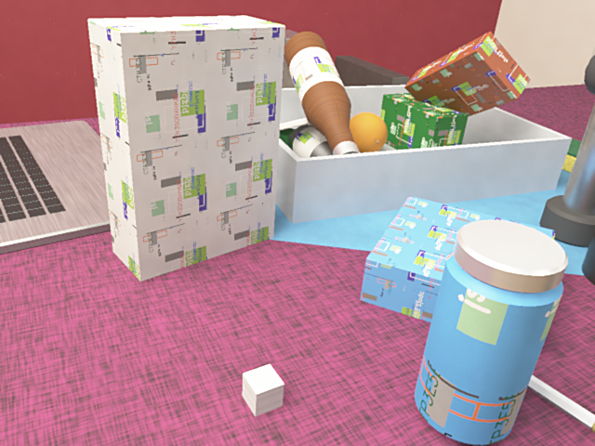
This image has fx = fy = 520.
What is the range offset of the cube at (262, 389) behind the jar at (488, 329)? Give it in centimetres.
Estimated 5 cm.
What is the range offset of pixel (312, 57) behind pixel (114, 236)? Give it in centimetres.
Estimated 20 cm.
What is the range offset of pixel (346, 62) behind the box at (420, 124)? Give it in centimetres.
Estimated 196 cm.
